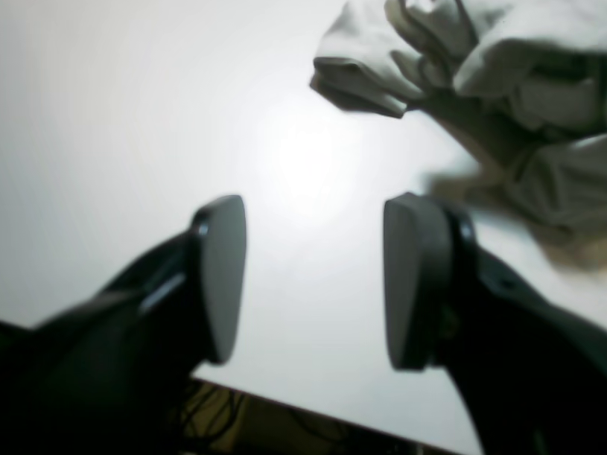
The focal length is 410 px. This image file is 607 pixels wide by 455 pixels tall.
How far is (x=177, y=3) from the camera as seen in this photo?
0.292m

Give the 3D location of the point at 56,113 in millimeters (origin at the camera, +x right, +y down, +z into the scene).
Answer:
(-146, -67, 247)

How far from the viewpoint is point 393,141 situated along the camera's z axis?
25.0cm

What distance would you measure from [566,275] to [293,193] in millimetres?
160

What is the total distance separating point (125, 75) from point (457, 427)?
10.85 inches

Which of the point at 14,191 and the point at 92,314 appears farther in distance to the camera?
the point at 14,191

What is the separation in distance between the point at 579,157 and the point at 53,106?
295 mm

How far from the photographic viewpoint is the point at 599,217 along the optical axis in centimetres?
21.9

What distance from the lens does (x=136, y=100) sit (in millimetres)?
254

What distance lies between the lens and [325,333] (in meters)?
0.198

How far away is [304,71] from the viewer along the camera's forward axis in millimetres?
270

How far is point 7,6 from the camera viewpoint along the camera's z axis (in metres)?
0.284

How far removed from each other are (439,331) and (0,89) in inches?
11.39

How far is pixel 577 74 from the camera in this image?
0.203 meters

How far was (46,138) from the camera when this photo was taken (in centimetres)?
23.9

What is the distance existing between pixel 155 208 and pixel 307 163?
8.8 cm

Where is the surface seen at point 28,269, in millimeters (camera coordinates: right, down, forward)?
(-137, 21, 206)

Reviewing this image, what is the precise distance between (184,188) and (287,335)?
100mm

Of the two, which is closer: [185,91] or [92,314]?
[92,314]

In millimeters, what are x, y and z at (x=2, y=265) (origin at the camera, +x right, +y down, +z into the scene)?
(-150, 19, 206)
